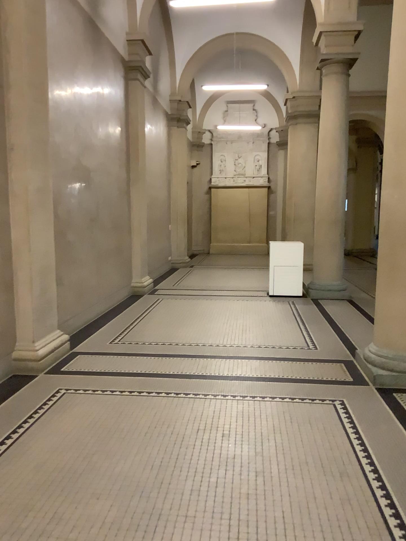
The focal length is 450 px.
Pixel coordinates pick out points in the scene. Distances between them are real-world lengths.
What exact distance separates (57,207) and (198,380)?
2369 millimetres

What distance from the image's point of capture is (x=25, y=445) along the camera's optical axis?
2.92m

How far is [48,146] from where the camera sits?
452cm

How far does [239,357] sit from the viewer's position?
15.3 feet

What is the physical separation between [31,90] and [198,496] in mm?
3804

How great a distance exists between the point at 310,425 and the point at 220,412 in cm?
68

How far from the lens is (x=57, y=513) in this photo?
227 cm

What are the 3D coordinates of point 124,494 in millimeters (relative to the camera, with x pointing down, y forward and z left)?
(1215, 2412, 426)

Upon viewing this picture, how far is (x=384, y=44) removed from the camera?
4.06 metres

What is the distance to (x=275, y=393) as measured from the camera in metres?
3.77

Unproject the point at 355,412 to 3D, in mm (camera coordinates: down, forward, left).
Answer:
(1084, 3389, -1145)

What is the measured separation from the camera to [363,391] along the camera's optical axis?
3.79 meters

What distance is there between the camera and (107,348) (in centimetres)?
492

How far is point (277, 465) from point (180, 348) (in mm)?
2335

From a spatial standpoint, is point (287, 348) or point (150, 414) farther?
point (287, 348)

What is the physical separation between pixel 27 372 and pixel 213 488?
250cm

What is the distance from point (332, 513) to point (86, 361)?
2.95 m

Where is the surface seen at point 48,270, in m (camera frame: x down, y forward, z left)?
(0.02, 4.63, 1.60)

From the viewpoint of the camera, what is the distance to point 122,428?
3145mm

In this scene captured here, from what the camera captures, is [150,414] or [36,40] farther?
[36,40]
